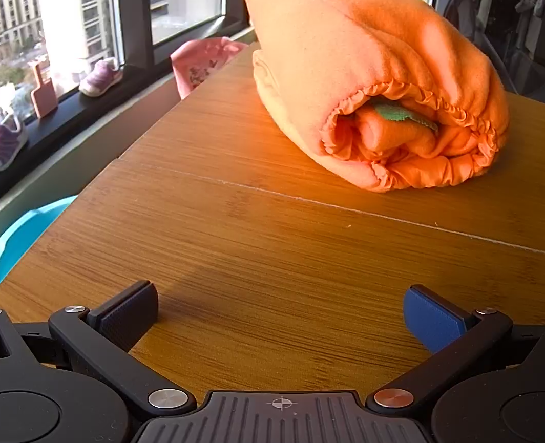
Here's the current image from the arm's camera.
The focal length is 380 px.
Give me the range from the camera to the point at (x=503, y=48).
4.2 ft
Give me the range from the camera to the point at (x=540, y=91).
4.4 ft
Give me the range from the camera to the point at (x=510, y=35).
4.1 ft
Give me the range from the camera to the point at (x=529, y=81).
4.4 ft
